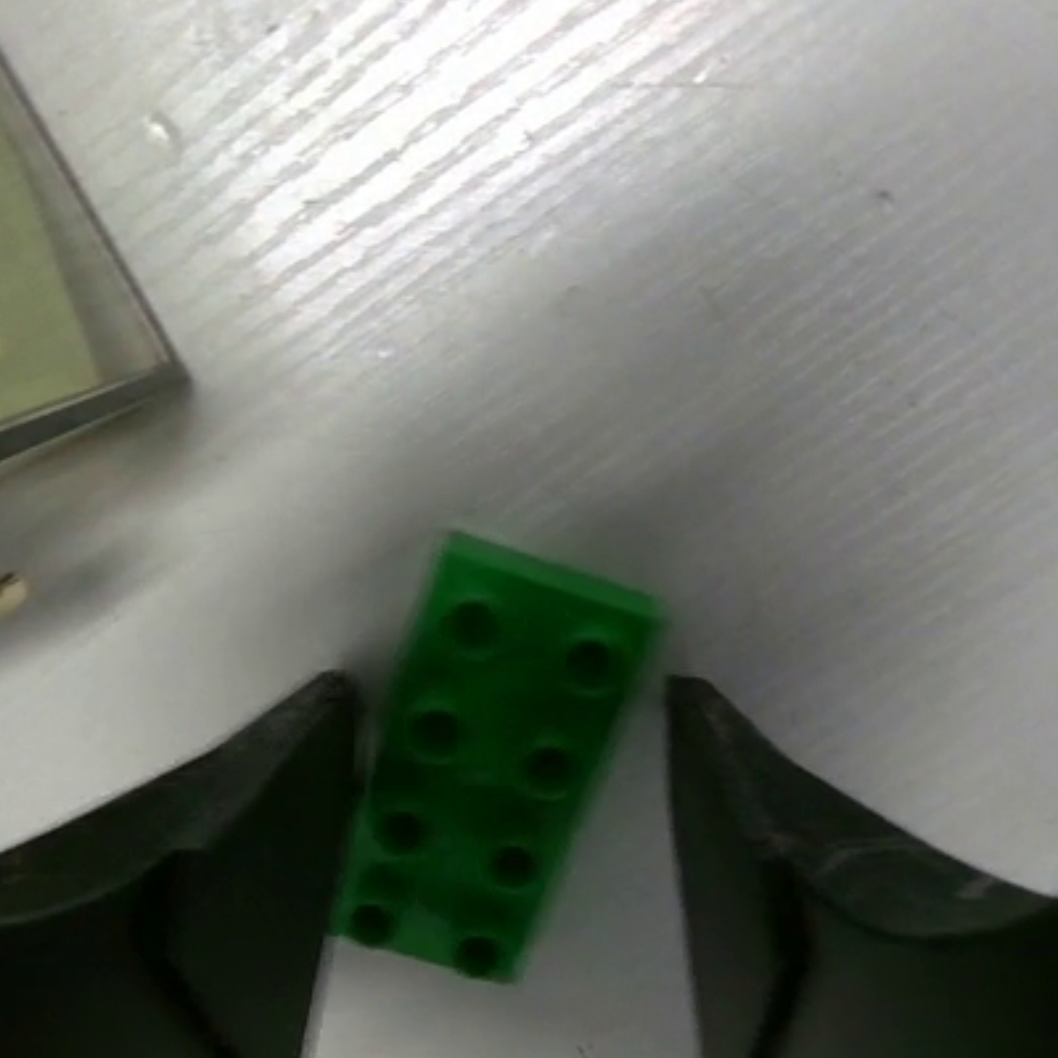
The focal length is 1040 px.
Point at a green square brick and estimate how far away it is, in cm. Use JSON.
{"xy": [527, 651], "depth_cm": 14.1}
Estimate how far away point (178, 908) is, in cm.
7.8
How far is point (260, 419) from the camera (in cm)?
14.0
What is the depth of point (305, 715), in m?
0.125
